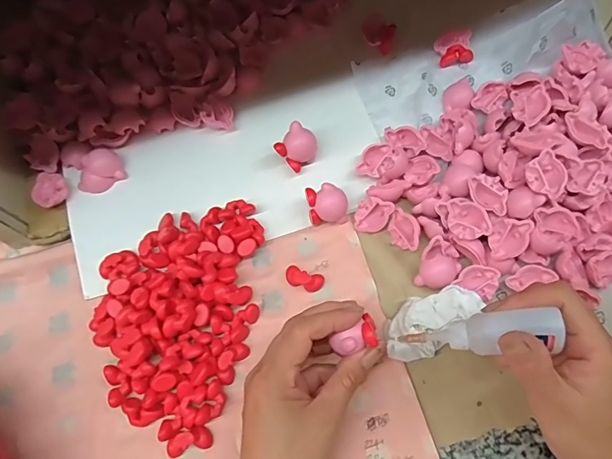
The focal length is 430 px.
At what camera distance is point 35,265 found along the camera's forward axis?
0.383 m

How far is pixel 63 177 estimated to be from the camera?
397mm

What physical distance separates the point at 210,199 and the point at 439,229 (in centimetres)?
20.4

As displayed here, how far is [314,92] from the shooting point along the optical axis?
415 millimetres

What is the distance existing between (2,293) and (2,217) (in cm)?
6.5

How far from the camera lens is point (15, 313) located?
0.372 meters

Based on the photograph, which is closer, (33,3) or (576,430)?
(576,430)

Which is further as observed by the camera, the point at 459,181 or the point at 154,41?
the point at 154,41

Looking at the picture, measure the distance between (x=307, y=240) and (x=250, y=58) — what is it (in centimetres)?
19.5

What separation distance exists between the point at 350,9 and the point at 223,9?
0.130 metres

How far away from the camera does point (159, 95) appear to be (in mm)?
408

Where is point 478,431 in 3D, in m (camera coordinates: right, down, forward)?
(0.123, 0.144, 0.298)

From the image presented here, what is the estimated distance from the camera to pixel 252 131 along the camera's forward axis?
0.407 meters

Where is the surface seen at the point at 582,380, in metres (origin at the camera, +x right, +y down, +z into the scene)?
(0.156, 0.086, 0.232)

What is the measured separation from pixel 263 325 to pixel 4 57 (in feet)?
1.153

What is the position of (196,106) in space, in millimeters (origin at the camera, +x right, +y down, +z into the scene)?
(-102, -115, 412)

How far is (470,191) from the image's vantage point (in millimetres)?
331

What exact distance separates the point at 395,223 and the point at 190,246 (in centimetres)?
17.1

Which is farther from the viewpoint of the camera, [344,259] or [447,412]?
[344,259]

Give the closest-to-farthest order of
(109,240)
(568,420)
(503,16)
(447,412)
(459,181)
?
(568,420) < (447,412) < (459,181) < (109,240) < (503,16)

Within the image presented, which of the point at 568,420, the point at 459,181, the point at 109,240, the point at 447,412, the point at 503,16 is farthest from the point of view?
the point at 503,16

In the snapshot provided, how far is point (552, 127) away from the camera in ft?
1.118

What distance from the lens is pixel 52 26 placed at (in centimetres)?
44.9
